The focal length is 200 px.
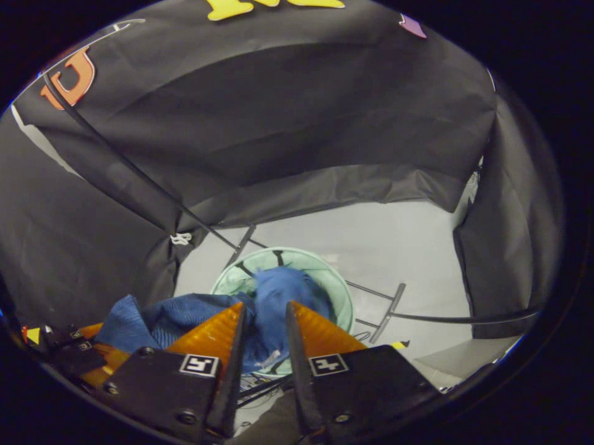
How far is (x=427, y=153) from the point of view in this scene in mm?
692

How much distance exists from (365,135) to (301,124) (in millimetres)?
246

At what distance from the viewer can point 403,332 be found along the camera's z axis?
0.59 meters

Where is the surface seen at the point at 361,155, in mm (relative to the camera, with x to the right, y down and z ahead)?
(265, -299, 725)

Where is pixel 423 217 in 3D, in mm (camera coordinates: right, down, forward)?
(690, -33, 921)

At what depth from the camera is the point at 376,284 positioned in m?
0.78

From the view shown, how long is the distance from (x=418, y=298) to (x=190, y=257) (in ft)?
3.58

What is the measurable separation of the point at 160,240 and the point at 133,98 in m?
0.77

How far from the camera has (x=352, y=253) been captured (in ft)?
2.89

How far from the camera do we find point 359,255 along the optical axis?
87.0 centimetres

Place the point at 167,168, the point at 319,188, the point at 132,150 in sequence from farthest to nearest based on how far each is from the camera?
the point at 319,188 → the point at 167,168 → the point at 132,150

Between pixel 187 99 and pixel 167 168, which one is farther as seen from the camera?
pixel 167 168

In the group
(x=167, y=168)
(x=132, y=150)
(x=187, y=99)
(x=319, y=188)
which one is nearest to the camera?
(x=187, y=99)

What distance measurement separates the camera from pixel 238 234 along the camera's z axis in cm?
97.1

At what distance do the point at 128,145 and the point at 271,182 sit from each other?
574 millimetres

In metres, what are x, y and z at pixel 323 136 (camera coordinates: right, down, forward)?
(0.101, -0.331, 0.618)

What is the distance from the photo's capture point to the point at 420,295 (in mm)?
695

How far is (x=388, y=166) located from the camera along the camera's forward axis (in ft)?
2.67

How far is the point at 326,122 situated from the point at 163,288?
108.9 cm

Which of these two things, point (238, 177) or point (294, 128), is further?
point (238, 177)

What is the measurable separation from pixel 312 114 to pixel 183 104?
1.243 feet

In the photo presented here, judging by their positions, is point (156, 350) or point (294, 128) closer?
point (156, 350)

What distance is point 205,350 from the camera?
0.229 ft
